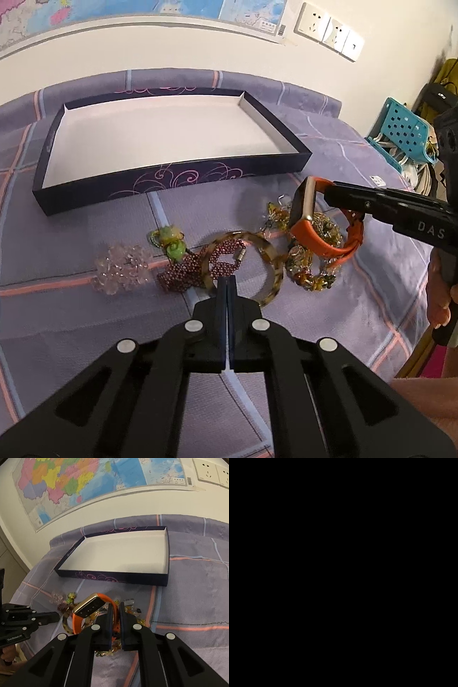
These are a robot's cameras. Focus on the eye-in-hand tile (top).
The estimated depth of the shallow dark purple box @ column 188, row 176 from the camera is 191 mm.
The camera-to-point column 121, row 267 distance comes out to 138 mm.
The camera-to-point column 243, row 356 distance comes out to 66 mm.
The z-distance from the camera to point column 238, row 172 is 217 mm.
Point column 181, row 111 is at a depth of 280 mm.
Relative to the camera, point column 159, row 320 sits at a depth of 127 mm.
